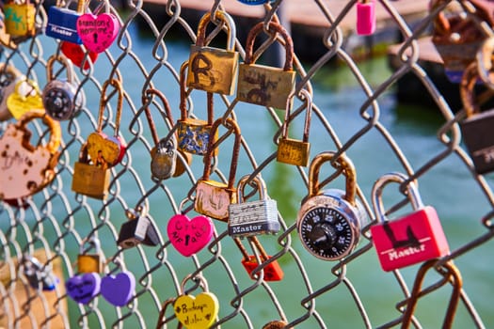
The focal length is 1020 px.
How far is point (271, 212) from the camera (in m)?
0.83
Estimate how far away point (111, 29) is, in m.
0.93
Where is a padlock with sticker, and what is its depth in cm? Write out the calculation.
Pixel: (406, 229)
Opposite edges: (384, 175), (419, 261)
Size in the image = sqrt((419 - 384)^2 + (261 - 175)^2) = 93 px
Physical size ≈ 6.6 cm
Distance from the camera = focal length * physical size / size in the image = 1020 * 6.6 / 93 = 72.4 cm
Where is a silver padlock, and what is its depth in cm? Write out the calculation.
Pixel: (61, 91)
Opposite edges: (58, 54), (64, 119)
Size in the image = sqrt((64 - 58)^2 + (119 - 54)^2) = 65 px
Physical size ≈ 6.7 cm
Distance from the camera = focal length * physical size / size in the image = 1020 * 6.7 / 65 = 105.1 cm
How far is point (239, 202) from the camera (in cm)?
85.8
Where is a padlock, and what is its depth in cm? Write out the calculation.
Pixel: (330, 212)
Opposite edges: (328, 259), (333, 152)
Size in the image = sqrt((333 - 328)^2 + (259 - 152)^2) = 107 px
Physical size ≈ 8.2 cm
Distance from the camera = focal length * physical size / size in the image = 1020 * 8.2 / 107 = 78.2 cm
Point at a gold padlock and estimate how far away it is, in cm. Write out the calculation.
Pixel: (214, 189)
Opposite edges: (212, 217), (229, 117)
Size in the image = sqrt((229 - 212)^2 + (217 - 117)^2) = 101 px
Physical size ≈ 8.6 cm
Distance from the camera = focal length * physical size / size in the image = 1020 * 8.6 / 101 = 86.9 cm
